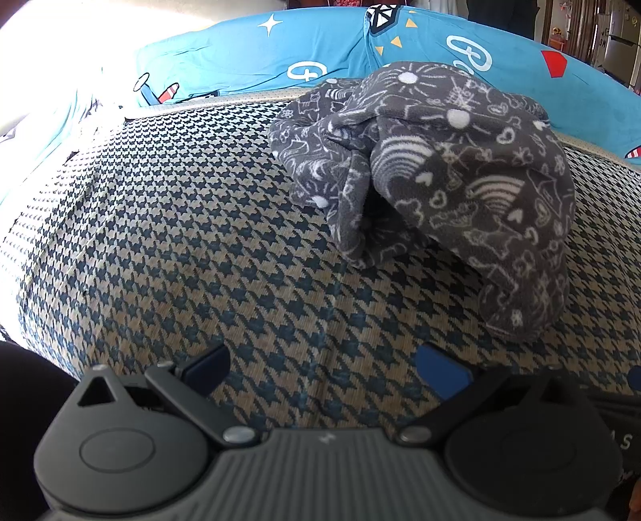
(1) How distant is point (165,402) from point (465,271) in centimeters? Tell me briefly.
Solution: Measured in 3D, the distance from point (465,271) to point (165,402) is 22.5 cm.
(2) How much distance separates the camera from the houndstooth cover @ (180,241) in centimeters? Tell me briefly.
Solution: The houndstooth cover @ (180,241) sits 26.8 cm from the camera.
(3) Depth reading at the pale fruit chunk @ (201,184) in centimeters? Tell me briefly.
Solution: I can't find the pale fruit chunk in this picture.
